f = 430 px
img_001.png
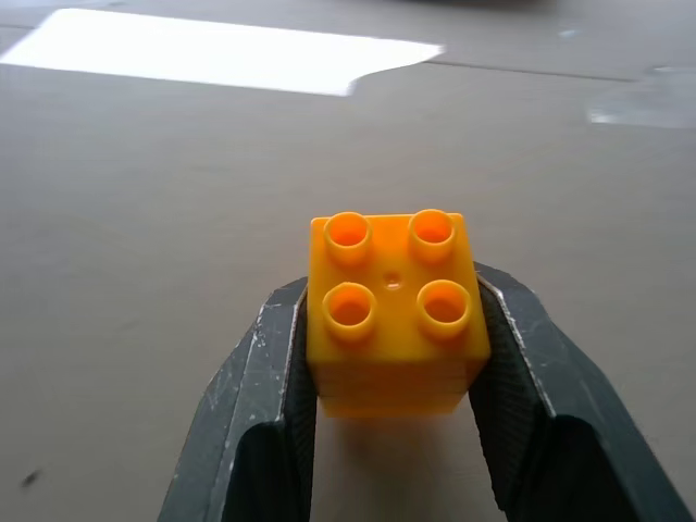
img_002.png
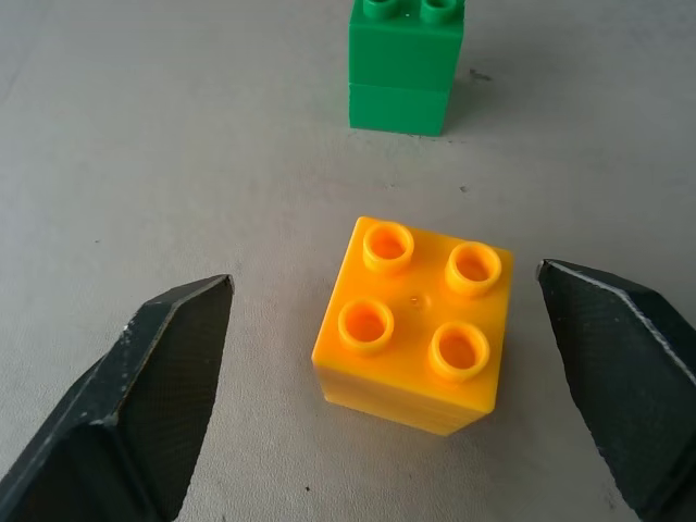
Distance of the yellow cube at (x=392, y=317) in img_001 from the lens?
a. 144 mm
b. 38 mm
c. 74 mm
c
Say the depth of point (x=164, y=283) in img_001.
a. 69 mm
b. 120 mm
b
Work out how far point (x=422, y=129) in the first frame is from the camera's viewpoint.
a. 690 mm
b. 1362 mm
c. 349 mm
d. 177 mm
d
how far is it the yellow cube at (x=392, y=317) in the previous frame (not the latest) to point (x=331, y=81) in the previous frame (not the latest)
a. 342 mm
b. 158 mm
b
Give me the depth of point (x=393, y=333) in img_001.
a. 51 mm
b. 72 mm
b
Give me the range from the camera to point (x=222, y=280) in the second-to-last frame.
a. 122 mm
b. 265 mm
a
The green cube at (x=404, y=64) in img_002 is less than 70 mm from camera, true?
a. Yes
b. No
b
